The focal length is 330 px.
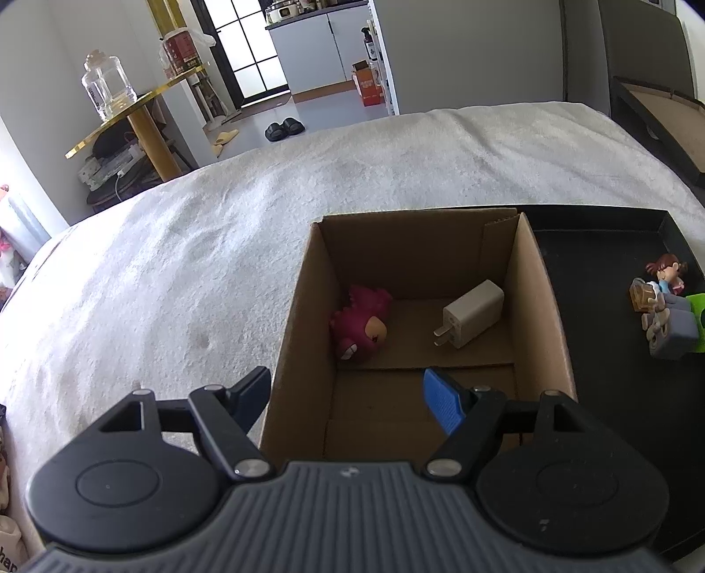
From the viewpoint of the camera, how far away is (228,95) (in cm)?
269.7

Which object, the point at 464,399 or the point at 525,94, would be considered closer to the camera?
the point at 464,399

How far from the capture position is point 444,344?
0.246m

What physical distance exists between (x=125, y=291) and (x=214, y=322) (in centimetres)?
24.7

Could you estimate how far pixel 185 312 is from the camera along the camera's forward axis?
0.363 meters

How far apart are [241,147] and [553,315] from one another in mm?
2287

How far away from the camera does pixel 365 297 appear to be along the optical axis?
25.6 cm

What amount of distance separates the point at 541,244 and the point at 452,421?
268 millimetres

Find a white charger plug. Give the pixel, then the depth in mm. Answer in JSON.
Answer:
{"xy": [472, 313], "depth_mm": 224}

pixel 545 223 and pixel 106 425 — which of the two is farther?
pixel 545 223

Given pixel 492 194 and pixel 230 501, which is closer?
pixel 230 501

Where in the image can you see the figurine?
(668, 273)

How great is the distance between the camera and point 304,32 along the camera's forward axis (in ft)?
6.373

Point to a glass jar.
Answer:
[106,88]

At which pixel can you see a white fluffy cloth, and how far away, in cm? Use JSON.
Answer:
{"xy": [176, 247], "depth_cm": 48.8}

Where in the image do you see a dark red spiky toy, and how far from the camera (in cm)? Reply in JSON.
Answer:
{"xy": [361, 324], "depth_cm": 23.6}

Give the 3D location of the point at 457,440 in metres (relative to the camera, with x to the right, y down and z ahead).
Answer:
(0.026, 0.035, 0.069)

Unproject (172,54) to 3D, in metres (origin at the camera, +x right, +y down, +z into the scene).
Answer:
(-0.552, -0.753, 0.717)

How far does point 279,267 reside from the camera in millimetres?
373

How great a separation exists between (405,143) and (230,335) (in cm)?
42.5

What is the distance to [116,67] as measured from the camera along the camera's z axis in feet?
1.803

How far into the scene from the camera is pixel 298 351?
18.7 centimetres

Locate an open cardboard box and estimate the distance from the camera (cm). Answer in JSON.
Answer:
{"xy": [542, 282], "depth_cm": 16.5}
